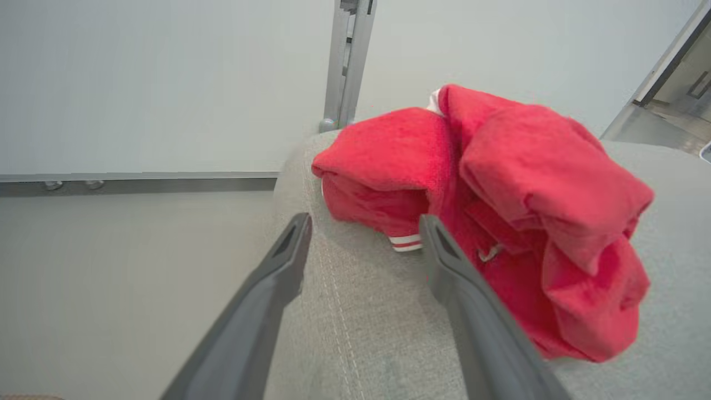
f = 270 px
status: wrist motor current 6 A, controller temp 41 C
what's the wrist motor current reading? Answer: 6 A
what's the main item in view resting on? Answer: A grey fabric-covered seat or cushion
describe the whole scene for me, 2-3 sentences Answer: A crumpled red piece of clothing with white and red striped trim lies on a rounded grey fabric surface. Two dark gripper fingers reach in from the bottom of the frame. Behind are pale white panels with a metal upright between them, and a grey floor to the left.
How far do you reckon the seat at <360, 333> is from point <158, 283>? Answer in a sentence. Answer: I'd say 51.7 centimeters.
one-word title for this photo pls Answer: Laundry
